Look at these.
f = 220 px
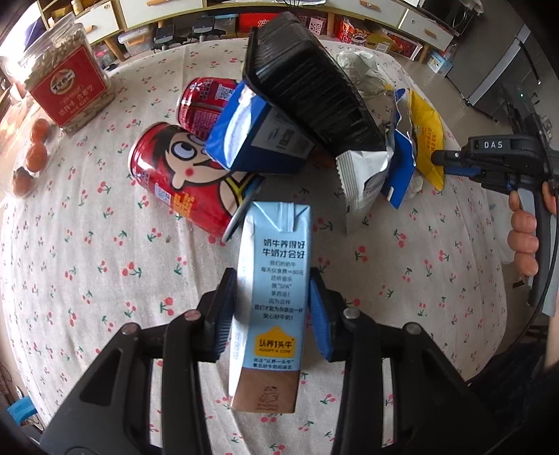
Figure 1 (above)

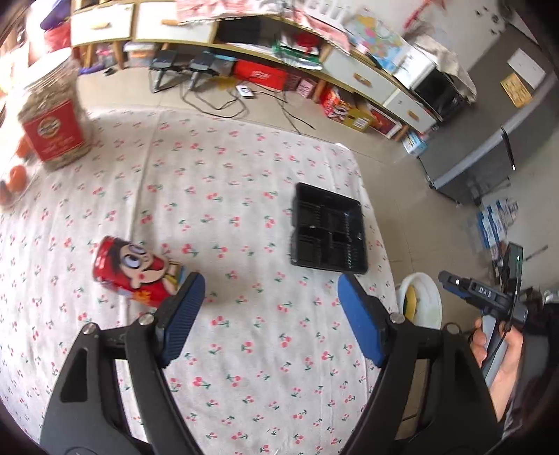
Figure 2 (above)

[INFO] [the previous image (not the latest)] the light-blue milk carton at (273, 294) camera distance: 10 cm.
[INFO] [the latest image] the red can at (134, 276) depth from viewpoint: 15 cm.
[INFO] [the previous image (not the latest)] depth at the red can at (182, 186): 11 cm.
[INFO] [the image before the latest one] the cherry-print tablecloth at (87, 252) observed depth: 14 cm.
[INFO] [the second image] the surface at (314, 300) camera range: 26 cm.
